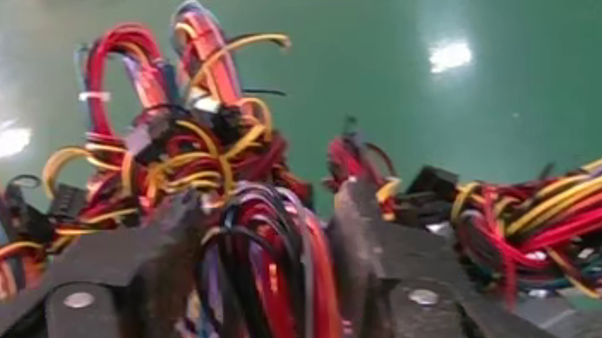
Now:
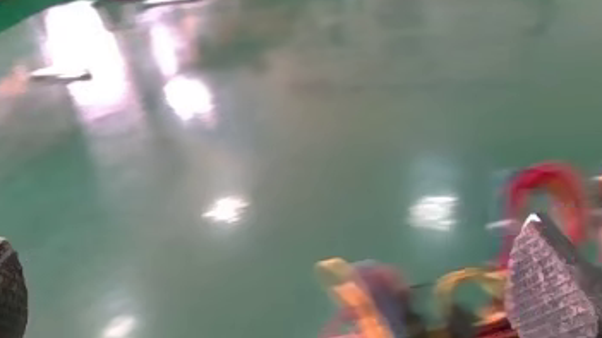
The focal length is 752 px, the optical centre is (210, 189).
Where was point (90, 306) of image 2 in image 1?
out of view
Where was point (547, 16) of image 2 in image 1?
out of view
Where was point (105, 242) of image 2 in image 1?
out of view
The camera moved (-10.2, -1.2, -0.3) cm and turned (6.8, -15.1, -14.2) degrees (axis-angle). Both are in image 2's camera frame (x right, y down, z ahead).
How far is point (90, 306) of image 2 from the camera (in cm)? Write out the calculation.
Same point in image 1: out of view, so can't triangulate
Depth ≈ 240.1 cm
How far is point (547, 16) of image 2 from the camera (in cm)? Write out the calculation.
Same point in image 1: out of view, so can't triangulate
Depth ≈ 353.5 cm
